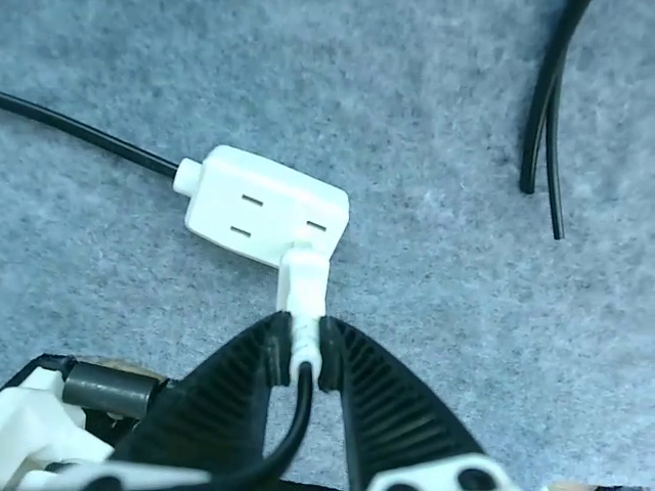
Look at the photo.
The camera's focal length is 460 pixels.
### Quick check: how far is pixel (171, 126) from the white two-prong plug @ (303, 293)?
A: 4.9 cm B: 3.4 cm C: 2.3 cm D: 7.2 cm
D

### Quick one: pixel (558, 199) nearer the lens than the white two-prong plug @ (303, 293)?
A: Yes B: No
B

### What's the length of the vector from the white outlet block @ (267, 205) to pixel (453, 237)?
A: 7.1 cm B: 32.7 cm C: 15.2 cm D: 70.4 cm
A

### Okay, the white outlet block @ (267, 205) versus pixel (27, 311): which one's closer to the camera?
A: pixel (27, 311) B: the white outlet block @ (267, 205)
B

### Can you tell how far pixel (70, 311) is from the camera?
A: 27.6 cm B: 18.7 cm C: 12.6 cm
B

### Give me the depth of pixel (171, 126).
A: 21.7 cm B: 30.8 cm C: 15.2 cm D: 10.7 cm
C

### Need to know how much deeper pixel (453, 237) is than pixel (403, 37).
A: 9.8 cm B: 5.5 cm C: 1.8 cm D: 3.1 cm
D

